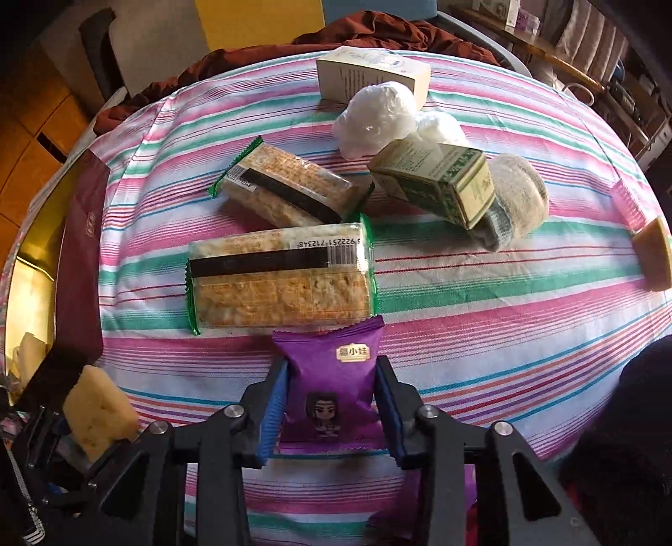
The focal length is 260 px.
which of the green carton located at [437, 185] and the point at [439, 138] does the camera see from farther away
point at [439, 138]
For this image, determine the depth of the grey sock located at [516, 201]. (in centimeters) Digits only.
11.3
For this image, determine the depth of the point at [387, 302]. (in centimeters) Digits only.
14.2
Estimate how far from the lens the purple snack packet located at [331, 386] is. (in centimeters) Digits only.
10.0
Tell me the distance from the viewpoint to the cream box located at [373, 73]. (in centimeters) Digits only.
15.7
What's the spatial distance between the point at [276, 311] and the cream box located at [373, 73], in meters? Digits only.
0.208
